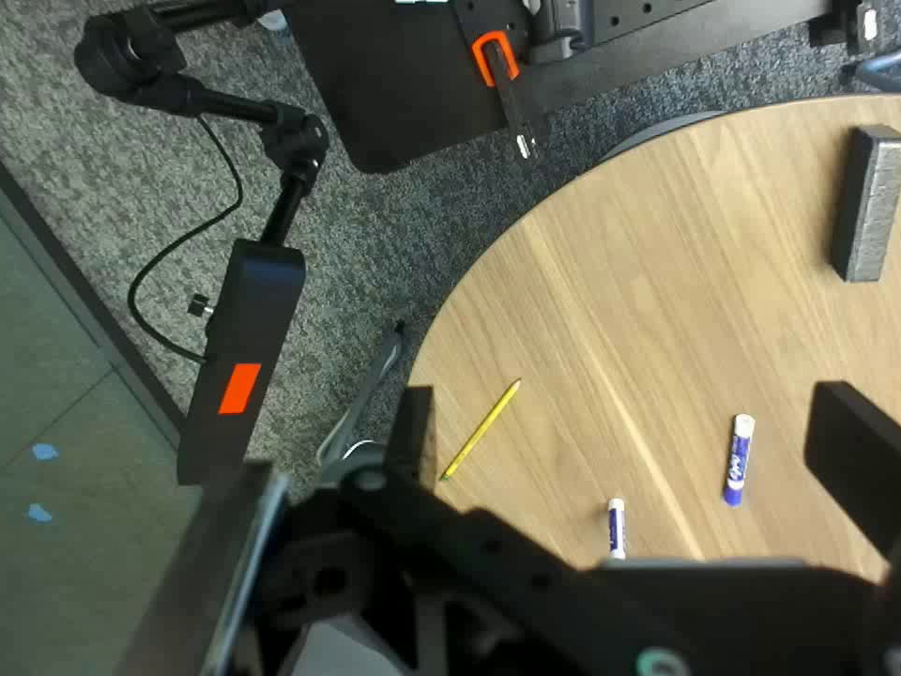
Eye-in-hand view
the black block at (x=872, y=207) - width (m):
0.053
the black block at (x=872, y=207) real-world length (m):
0.137
